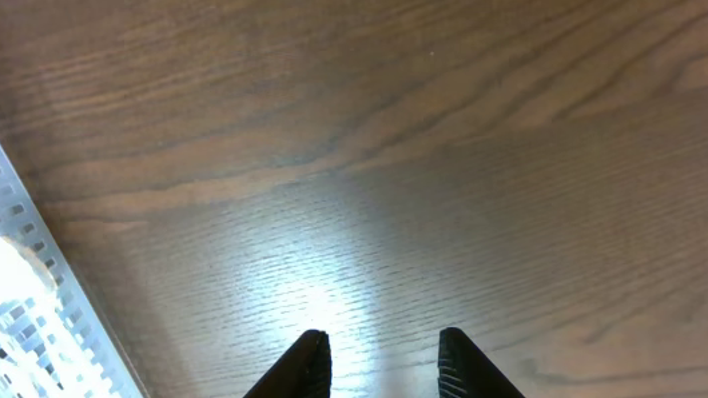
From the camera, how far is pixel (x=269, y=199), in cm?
Approx. 30.0 centimeters.
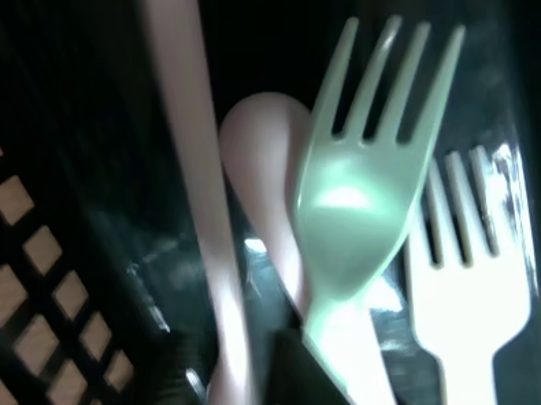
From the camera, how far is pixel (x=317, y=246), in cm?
Approx. 9.4 centimeters.
